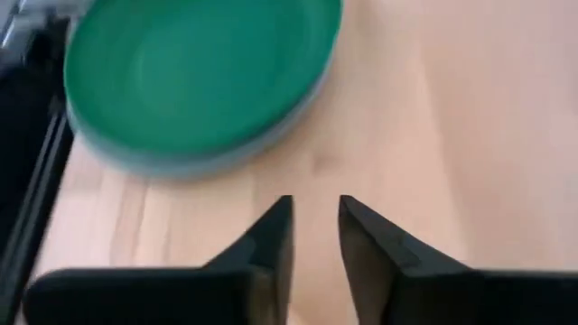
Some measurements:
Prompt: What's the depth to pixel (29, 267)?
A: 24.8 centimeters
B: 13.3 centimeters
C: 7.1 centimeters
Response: A

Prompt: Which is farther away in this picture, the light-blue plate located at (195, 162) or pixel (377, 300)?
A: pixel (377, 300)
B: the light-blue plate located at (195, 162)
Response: B

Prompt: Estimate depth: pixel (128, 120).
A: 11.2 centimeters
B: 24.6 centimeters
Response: B

